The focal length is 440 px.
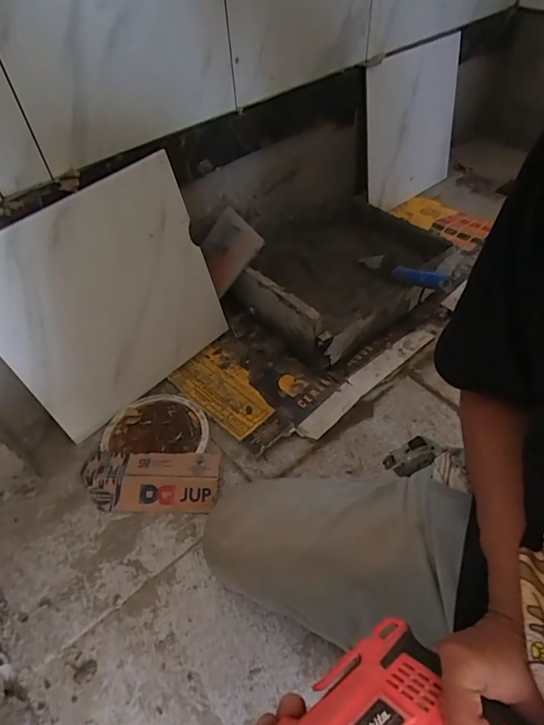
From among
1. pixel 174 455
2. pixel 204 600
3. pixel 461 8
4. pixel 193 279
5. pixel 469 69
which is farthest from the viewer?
pixel 469 69

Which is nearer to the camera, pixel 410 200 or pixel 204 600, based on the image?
pixel 204 600

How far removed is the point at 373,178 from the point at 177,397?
80.7cm

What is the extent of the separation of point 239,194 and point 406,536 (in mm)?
856

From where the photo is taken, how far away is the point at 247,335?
0.998 meters

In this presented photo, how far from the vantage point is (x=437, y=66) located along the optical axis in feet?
3.872

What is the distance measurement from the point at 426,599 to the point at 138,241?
70.0 centimetres

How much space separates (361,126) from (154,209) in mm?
671

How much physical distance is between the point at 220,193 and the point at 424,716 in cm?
98.6

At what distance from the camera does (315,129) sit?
3.485 feet

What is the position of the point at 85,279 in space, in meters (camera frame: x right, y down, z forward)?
(-0.335, -0.148, 0.793)

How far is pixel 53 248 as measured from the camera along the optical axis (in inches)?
27.70

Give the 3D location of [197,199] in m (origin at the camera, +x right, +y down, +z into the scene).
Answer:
(-0.168, -0.366, 0.992)

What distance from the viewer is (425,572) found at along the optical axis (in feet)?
1.450

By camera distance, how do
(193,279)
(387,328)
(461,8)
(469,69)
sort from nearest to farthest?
(193,279) < (387,328) < (461,8) < (469,69)

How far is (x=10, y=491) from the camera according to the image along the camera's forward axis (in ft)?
2.519

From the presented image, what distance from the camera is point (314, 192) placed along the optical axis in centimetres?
120.5

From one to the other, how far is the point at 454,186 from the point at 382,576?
1.314 meters

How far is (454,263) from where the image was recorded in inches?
43.45

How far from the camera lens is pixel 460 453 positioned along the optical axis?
19.12 inches

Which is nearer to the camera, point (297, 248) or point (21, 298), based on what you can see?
point (21, 298)

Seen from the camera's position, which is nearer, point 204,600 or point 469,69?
point 204,600

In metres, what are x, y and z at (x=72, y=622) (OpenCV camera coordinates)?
(-0.291, 0.379, 0.646)
